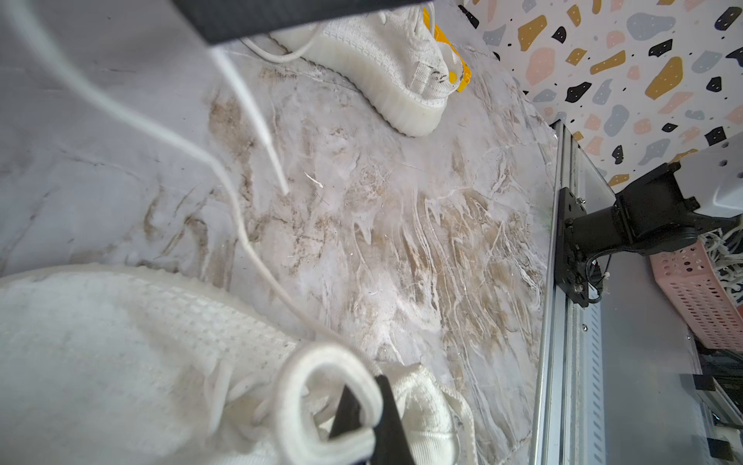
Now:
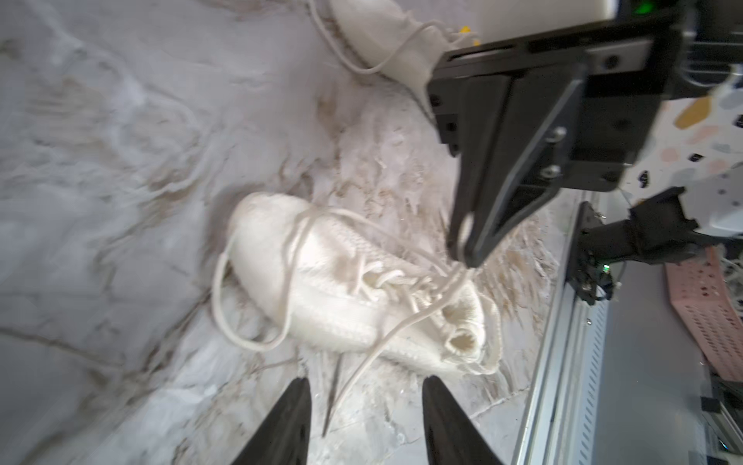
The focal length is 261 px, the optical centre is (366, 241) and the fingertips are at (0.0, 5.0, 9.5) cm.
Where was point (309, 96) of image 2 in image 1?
[197, 100]
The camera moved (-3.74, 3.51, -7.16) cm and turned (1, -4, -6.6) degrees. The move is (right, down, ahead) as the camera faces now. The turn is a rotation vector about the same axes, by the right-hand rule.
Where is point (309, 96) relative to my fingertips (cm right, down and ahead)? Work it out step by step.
Same point in image 1: (197, 100)
Lens distortion: small
Corrected for the turn = (197, 100) rotated by (-1, 4, 6.6) degrees = (239, 95)
Shift in x = 239 - 309 = -70 px
Pixels from centre = 239 - 366 = -127 px
Depth = (focal length * move right - pixels from centre * move ahead) / shift = (261 * (-3.74) - (-127) * (-7.16)) / (-70) = (-976.14 - 909.32) / (-70) = -1885.46 / (-70) = 26.9 cm
Right of the camera ≈ -6.0 cm
Down from the camera ≈ -14.0 cm
From the fingertips = (right, down, depth) - fingertips = (-6.0, -14.0, 26.9) - (0.0, 5.0, 9.5) = (-6.0, -19.0, 17.4) cm
Between the fingers? no
